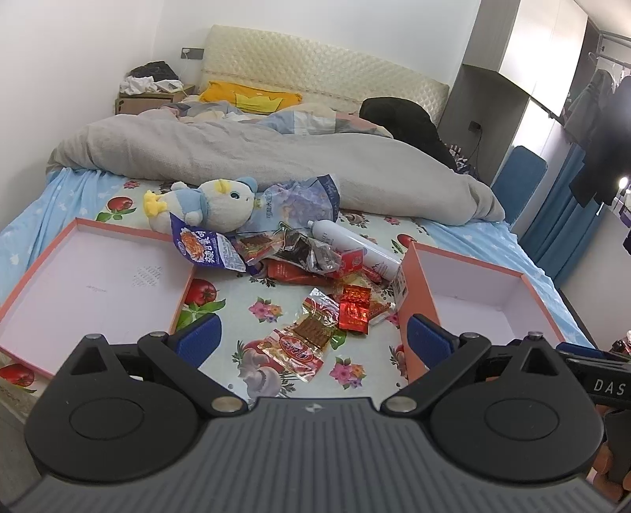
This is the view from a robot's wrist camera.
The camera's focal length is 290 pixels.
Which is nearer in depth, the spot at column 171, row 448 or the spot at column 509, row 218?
Should be the spot at column 171, row 448.
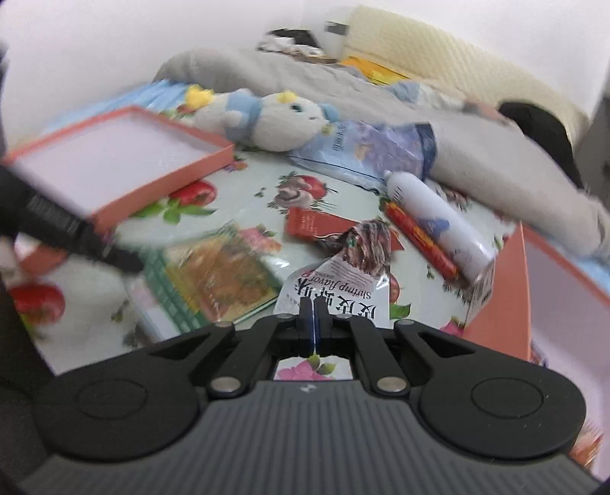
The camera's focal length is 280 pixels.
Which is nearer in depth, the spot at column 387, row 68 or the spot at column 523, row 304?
Should be the spot at column 523, row 304.
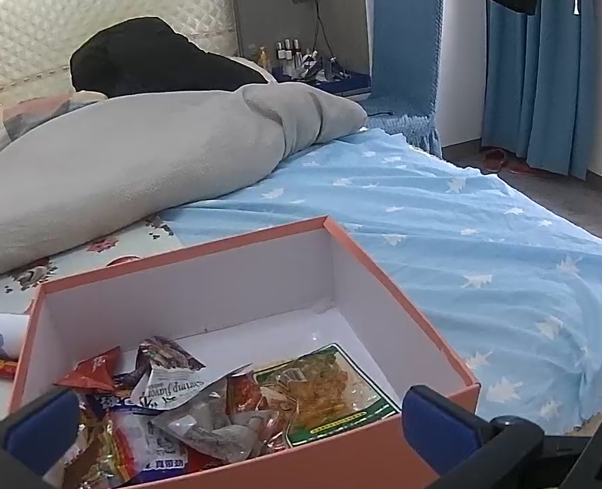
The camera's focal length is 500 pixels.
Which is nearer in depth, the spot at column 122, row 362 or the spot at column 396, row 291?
Should be the spot at column 396, row 291.
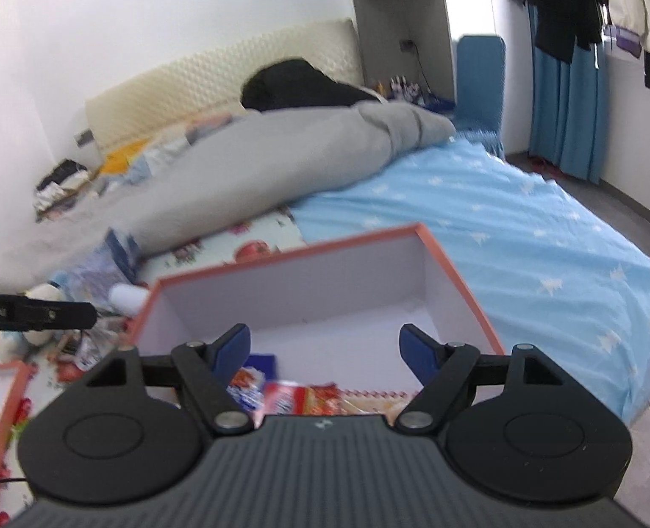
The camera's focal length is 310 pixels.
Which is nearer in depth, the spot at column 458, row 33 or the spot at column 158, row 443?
Should be the spot at column 158, row 443.
